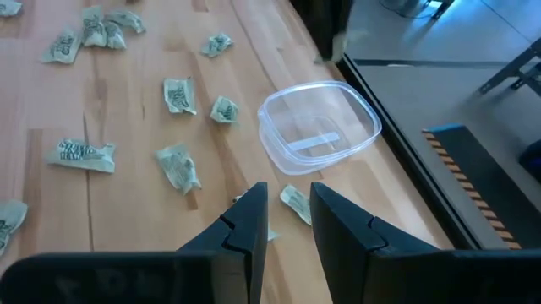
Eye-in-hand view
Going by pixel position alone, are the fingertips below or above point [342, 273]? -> above
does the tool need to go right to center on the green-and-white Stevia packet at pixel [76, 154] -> nope
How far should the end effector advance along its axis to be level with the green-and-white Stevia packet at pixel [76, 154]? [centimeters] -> 12.5 centimeters
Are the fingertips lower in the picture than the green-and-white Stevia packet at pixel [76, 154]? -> yep
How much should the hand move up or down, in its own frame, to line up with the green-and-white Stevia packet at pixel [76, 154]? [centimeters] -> down by 3.1 centimeters
